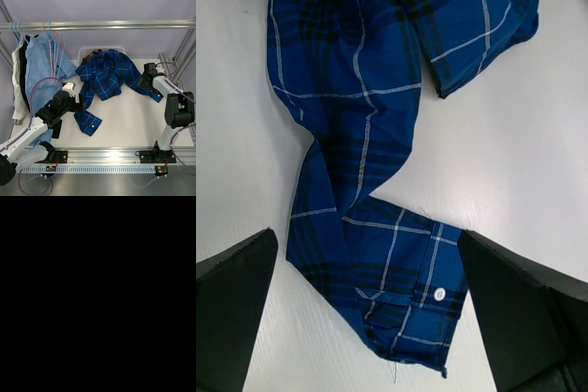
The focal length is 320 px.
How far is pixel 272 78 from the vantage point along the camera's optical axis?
0.912 ft

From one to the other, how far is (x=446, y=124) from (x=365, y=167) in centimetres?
12.5

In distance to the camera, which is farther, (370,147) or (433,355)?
(433,355)

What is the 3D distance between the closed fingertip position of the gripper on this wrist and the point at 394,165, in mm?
108

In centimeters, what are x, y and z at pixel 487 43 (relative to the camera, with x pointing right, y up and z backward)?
(7.8, 12.6, -26.7)

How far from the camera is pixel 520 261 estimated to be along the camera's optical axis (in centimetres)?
10.7

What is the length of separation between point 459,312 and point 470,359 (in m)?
0.048

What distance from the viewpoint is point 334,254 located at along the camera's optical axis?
0.831ft

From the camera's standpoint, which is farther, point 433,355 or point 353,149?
point 433,355

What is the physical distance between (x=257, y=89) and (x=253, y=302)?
0.738 feet

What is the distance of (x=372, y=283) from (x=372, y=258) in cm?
2.3

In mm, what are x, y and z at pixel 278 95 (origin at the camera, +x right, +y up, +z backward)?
(-99, 89, -274)

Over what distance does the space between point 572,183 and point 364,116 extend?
0.257 m

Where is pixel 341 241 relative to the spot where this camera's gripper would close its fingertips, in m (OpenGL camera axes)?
(-0.028, -0.015, -0.099)

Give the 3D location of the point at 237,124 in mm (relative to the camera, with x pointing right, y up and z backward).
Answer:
(-138, 64, -275)

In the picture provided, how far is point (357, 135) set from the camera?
0.242 meters

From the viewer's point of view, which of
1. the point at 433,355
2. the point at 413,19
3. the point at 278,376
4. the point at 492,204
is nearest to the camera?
the point at 413,19

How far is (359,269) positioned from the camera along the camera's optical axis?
287 millimetres

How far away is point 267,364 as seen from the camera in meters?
0.263

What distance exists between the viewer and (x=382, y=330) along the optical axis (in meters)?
0.283

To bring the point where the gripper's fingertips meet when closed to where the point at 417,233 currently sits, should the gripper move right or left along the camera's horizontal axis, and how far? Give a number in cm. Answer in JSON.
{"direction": "right", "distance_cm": 3.5}

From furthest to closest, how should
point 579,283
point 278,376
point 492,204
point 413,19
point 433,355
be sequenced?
1. point 492,204
2. point 433,355
3. point 278,376
4. point 413,19
5. point 579,283

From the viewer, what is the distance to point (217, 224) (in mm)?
262

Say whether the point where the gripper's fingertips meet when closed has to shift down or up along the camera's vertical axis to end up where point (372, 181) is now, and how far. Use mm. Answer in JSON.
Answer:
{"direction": "up", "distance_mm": 32}

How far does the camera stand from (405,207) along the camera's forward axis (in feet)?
1.012

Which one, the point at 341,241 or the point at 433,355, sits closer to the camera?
the point at 341,241

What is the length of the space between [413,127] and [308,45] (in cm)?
11.5
